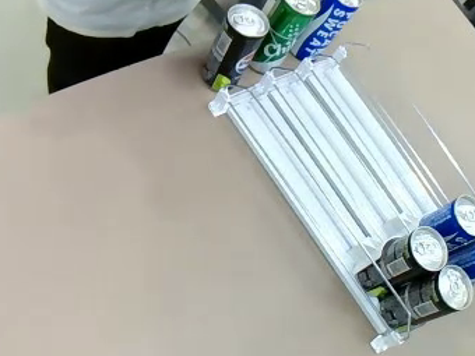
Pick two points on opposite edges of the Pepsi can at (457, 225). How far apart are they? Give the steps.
Real size ~ 4.8 cm
Endpoints: (446, 206), (468, 242)
Apparent size = sqrt((468 - 446)**2 + (242 - 206)**2) = 42 px
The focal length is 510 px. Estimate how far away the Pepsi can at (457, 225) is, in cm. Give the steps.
Distance = focal length * real size / apparent size = 510 * 4.8 / 42 = 58.3 cm
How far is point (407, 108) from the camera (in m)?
0.80
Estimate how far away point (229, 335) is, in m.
0.54
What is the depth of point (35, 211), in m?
0.48
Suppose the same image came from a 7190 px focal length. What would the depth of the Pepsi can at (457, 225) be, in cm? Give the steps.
Distance = focal length * real size / apparent size = 7190 * 4.8 / 42 = 821.7 cm
